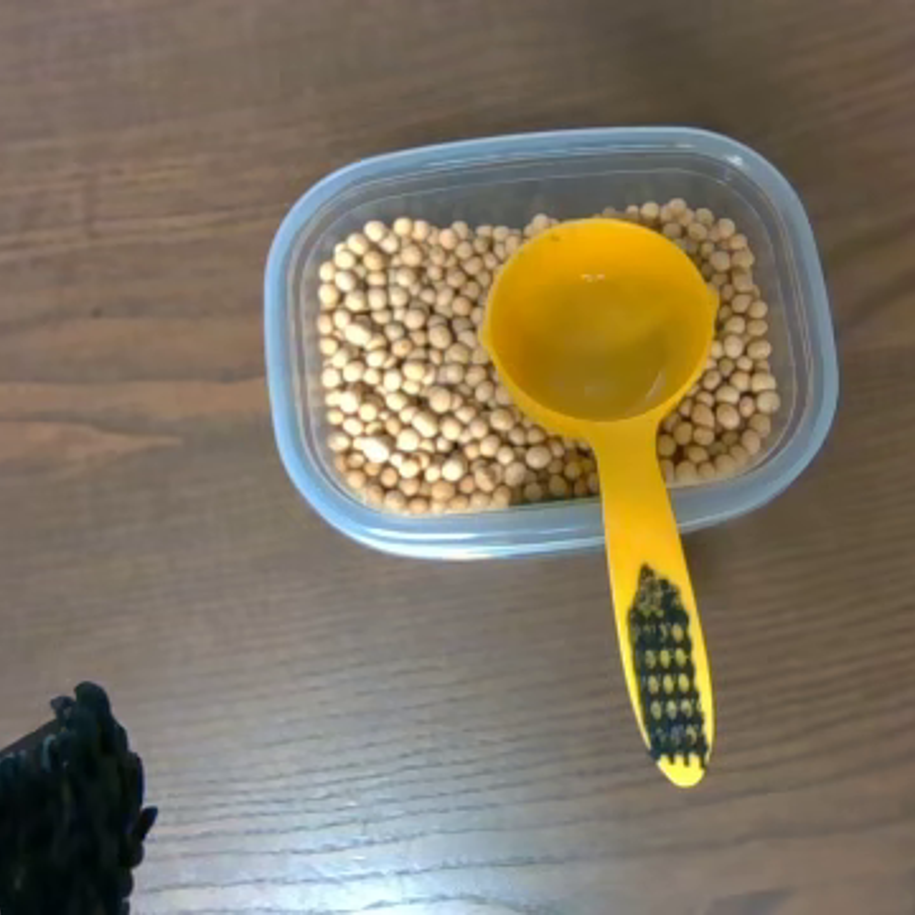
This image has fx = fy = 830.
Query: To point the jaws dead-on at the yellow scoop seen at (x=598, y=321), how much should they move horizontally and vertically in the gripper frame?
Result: 0.9 in right; 0.1 in up.
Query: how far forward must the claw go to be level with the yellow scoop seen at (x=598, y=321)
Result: 6.9 in.
